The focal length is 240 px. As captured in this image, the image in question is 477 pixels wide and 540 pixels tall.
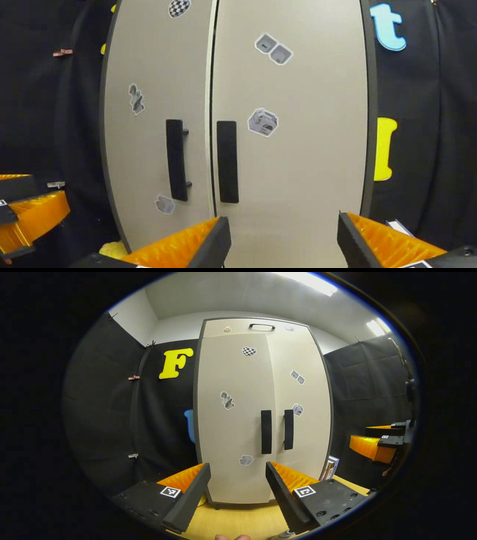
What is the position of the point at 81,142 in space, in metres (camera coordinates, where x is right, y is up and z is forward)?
(-0.662, -0.059, 0.829)

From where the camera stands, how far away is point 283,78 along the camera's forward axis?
0.325 m

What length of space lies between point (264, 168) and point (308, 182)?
69 mm

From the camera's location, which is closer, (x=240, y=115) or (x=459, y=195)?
(x=240, y=115)

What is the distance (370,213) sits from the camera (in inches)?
36.75

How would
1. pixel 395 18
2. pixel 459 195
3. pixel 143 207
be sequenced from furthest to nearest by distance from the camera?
1. pixel 395 18
2. pixel 459 195
3. pixel 143 207

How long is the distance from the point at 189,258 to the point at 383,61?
1097 millimetres

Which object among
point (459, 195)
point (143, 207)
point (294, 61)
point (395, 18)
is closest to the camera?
point (294, 61)

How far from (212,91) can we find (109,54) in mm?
244

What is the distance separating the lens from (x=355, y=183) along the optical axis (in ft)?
1.070

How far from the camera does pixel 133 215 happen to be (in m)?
0.415

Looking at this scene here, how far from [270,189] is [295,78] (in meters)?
0.190

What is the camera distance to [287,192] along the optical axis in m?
0.340

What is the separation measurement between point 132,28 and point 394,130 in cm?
105.2

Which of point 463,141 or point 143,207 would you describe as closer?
point 143,207

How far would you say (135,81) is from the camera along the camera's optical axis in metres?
0.372

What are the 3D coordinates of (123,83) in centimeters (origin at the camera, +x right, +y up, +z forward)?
(-21.1, 9.5, 38.2)

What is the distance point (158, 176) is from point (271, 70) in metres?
0.263

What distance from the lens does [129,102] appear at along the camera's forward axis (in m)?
0.379

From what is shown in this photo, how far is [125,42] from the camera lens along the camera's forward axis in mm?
374

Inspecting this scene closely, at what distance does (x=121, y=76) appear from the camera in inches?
15.05

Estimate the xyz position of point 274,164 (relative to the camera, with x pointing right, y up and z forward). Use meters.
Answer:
(0.051, -0.051, 0.338)

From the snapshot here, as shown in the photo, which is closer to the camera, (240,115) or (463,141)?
(240,115)
